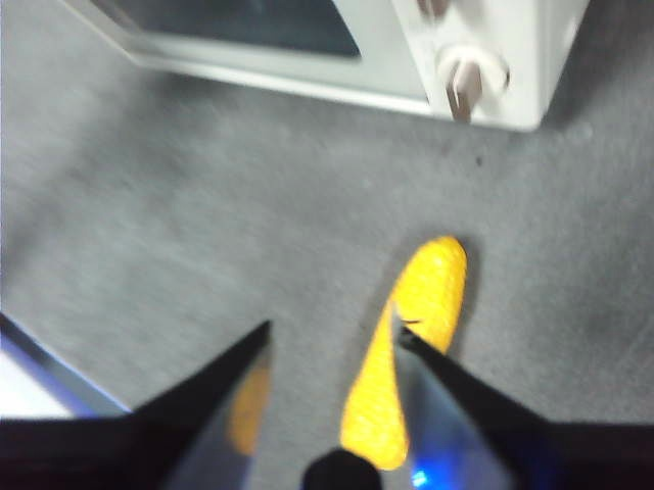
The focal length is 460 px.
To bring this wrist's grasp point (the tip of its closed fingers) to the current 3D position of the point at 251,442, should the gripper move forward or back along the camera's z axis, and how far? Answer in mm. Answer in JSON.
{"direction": "back", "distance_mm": 28}

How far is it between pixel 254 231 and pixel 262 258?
23mm

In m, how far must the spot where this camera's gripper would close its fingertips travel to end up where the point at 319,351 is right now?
0.170

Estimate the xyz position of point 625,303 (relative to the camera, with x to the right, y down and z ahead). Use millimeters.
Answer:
(153, 32, 244)

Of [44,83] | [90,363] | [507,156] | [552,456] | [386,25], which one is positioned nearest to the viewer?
[552,456]

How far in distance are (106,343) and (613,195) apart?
14.41 inches

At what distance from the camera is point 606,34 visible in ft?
0.953

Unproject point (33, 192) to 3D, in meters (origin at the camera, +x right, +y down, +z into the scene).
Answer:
(-0.292, -0.050, 0.448)

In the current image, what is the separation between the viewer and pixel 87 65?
47.8 cm

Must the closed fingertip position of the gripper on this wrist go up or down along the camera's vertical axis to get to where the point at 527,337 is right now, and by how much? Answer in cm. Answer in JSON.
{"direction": "down", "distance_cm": 2.6}

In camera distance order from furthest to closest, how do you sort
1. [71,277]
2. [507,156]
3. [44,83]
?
[44,83] > [71,277] > [507,156]

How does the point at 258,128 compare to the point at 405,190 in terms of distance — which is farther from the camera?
the point at 258,128

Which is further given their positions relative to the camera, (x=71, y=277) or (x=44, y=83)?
(x=44, y=83)

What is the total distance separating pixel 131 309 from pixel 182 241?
0.219 ft

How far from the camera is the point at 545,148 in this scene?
28.4cm

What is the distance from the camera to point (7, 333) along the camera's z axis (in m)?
0.409

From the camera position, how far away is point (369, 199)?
31.7cm

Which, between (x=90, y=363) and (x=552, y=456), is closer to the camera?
(x=552, y=456)

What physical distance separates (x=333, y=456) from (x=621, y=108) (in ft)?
0.855

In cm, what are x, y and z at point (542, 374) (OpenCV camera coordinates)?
(11.1, 7.0, 24.9)

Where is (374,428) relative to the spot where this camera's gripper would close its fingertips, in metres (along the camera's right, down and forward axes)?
(0.021, 0.070, 0.106)

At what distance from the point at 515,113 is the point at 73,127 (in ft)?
1.354

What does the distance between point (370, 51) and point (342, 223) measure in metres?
0.113

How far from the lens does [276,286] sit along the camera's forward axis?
12.70 inches

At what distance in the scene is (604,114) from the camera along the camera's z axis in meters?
0.277

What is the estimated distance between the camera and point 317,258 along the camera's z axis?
31.8 cm

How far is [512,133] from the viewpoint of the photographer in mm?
294
